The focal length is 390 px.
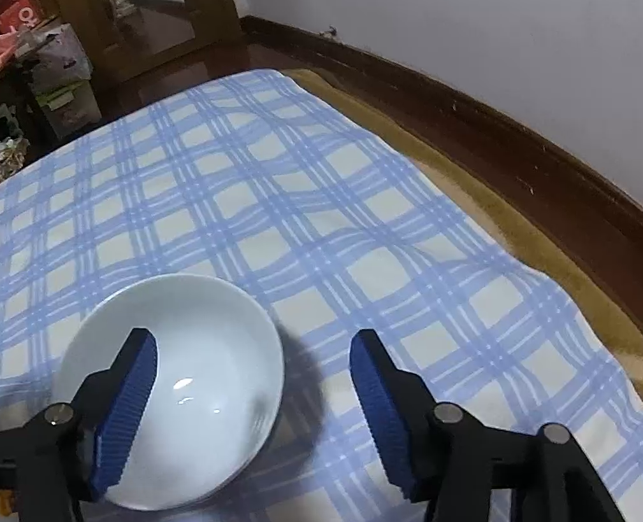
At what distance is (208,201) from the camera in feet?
0.961

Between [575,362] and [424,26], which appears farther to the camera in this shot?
[424,26]

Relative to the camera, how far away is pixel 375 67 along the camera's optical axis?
126.7cm

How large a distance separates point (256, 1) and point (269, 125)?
178.2 cm

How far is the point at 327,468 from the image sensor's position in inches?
6.65

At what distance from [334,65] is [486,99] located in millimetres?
728

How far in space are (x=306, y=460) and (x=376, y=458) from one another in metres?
0.033

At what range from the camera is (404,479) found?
7.2 centimetres

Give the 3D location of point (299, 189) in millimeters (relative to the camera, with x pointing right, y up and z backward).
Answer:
(-16, 54, -296)

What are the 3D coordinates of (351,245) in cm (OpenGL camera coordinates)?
(1.9, 1.0, -25.3)

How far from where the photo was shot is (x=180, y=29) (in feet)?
5.568

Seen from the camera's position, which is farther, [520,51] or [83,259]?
[520,51]

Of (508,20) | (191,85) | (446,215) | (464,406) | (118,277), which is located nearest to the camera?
(464,406)

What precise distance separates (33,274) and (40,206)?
102 millimetres

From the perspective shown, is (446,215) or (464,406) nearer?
(464,406)

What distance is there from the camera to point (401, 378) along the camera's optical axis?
94mm

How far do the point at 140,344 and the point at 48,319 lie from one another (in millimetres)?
195

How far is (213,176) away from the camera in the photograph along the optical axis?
31.2 cm

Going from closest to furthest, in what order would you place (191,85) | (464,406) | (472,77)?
(464,406) → (472,77) → (191,85)

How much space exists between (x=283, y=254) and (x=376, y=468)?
143 millimetres

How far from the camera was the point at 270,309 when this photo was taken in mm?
225

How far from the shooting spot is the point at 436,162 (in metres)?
0.322

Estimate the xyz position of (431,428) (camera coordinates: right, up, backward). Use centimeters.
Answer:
(2.5, -3.6, -7.7)
